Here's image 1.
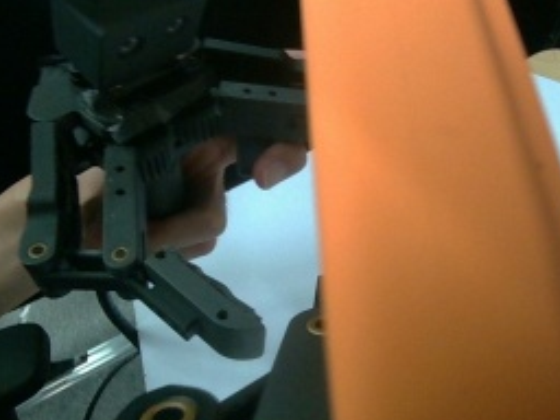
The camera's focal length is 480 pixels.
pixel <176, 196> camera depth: 22.0 cm
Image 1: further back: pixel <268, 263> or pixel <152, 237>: pixel <268, 263>
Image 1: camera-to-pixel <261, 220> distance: 49.1 cm
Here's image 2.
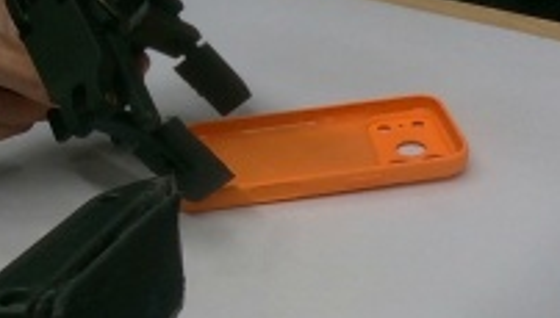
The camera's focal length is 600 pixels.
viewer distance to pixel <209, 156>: 27.6 cm
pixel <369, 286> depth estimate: 24.1 cm
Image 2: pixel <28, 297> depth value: 6.5 cm
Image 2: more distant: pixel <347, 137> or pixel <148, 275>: pixel <347, 137>
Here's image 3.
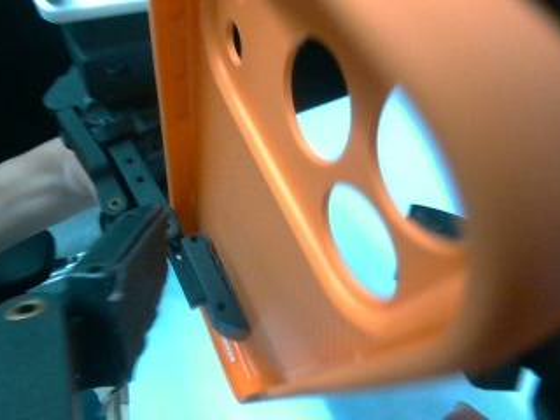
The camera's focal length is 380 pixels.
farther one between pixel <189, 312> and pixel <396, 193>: pixel <396, 193>
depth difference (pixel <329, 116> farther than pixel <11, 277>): 17.8 cm
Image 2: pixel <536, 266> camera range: 23.7 cm
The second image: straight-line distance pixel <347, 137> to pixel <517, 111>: 10.7 cm
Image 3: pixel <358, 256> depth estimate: 34.8 cm
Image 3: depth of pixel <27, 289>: 36.5 cm
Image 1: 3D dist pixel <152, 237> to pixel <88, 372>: 141.4 cm
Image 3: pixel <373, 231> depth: 36.4 cm
